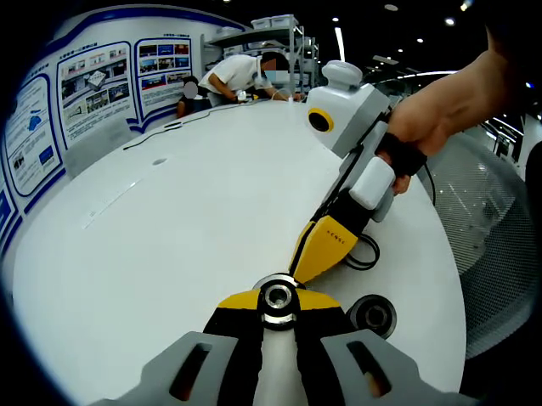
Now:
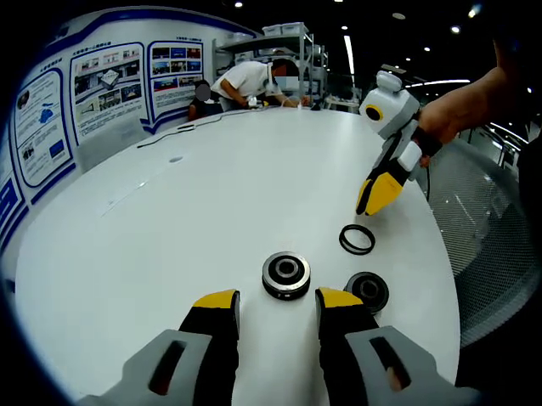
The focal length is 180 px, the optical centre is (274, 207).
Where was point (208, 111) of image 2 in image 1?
[197, 107]
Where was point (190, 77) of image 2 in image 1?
[178, 74]
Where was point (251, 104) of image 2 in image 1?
[240, 98]
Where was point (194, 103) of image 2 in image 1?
[182, 99]
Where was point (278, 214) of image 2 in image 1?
[268, 223]
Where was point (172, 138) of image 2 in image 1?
[158, 138]
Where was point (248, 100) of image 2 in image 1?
[237, 95]
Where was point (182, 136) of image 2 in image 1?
[168, 135]
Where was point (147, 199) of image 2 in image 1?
[128, 208]
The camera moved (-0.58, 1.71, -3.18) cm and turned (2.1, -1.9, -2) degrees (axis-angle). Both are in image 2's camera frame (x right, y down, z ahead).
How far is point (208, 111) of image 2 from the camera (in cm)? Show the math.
Match in image 1: (197, 107)
Lens distortion: too large to triangulate
Estimated depth ≈ 134.5 cm
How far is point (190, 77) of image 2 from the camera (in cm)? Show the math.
Match in image 1: (178, 74)
Lens distortion: too large to triangulate
Estimated depth ≈ 182.6 cm
